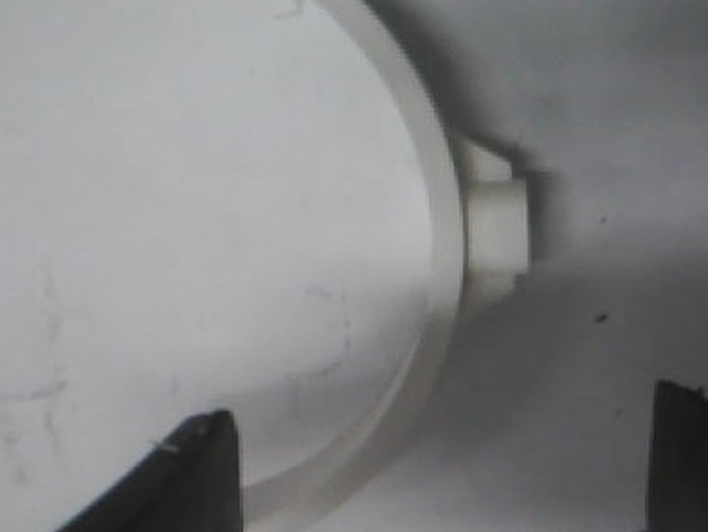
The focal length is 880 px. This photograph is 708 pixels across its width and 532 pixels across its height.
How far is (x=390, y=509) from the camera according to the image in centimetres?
19.1

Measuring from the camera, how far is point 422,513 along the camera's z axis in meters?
0.191

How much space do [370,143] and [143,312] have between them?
59 millimetres

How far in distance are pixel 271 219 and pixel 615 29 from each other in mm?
79

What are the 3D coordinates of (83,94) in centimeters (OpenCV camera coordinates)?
(-5.4, -3.5, 18.5)

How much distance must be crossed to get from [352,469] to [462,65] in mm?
83

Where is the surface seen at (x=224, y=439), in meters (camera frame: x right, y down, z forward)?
(-0.016, 0.021, 0.111)

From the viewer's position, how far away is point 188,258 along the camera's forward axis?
0.617 ft

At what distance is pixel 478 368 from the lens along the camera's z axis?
0.184m

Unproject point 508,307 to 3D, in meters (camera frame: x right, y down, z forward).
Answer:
(0.032, 0.009, 0.181)

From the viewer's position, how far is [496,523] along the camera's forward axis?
0.189m

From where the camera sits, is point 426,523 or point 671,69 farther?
point 426,523

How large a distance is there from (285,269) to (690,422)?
0.101m

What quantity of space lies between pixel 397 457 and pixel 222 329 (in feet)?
0.149

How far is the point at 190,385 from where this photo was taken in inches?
7.57

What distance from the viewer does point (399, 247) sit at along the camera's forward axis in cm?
18.2

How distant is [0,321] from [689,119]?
0.484 ft

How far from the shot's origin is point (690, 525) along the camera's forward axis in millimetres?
101

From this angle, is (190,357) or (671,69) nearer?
(671,69)

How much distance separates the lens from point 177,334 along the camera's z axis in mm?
191

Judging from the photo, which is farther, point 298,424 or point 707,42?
point 298,424
